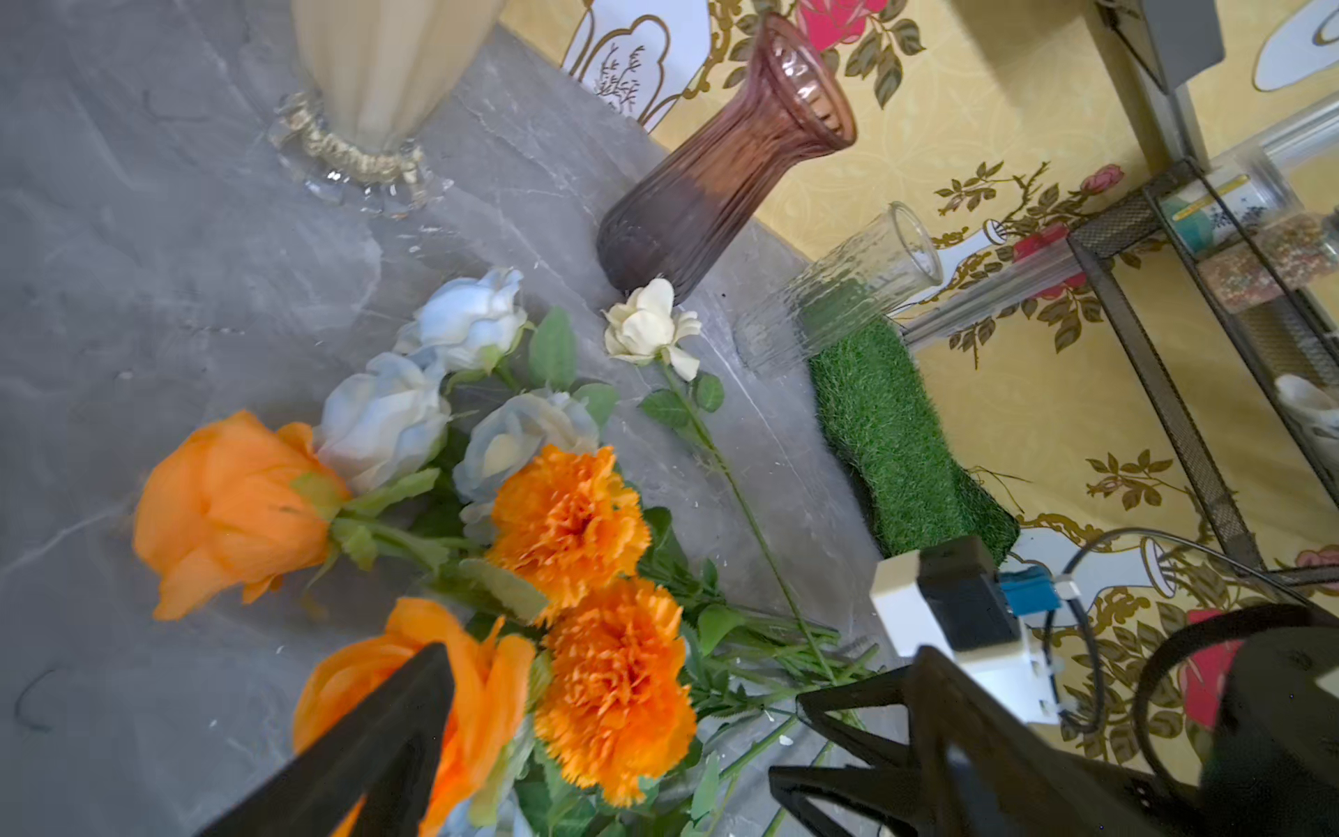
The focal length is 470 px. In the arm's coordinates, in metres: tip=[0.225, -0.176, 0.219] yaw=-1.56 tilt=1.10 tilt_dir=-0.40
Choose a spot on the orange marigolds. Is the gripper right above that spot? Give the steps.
Orange marigolds: at (616, 689)
Spot straight below the gripper: (517, 672)
Error right in the image ≈ 0.045 m
Error up in the image ≈ -0.005 m
Image right, in the arm's axes = (cos(yaw), sin(yaw)) = (cos(-1.56), sin(-1.56)) = (0.011, -1.000)
Image up, in the arm's axes = (-sin(yaw), cos(yaw)) = (1.000, 0.011)
Move = error right * image right + error up * image up = 0.045 * (0.011, -1.000) + (-0.005) * (1.000, 0.011) = (-0.005, -0.045) m
Target = tip + move = (0.225, -0.176) + (-0.005, -0.045) = (0.220, -0.221) m
Distance to move = sqrt((-0.005)^2 + (-0.045)^2) = 0.045 m
Lined up (within 0.02 m)? 0.045 >= 0.02, so no
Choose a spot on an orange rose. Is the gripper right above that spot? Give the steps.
Orange rose: at (478, 689)
Spot straight below the gripper: (517, 672)
Error right in the image ≈ -0.012 m
Error up in the image ≈ -0.004 m
Image right, in the arm's axes = (cos(yaw), sin(yaw)) = (cos(-1.56), sin(-1.56)) = (0.011, -1.000)
Image up, in the arm's axes = (-sin(yaw), cos(yaw)) = (1.000, 0.011)
Move = error right * image right + error up * image up = -0.012 * (0.011, -1.000) + (-0.004) * (1.000, 0.011) = (-0.004, 0.012) m
Target = tip + move = (0.225, -0.176) + (-0.004, 0.012) = (0.221, -0.164) m
Distance to move = sqrt((-0.004)^2 + 0.012^2) = 0.013 m
Lined up (within 0.02 m)? 0.013 < 0.02, so yes
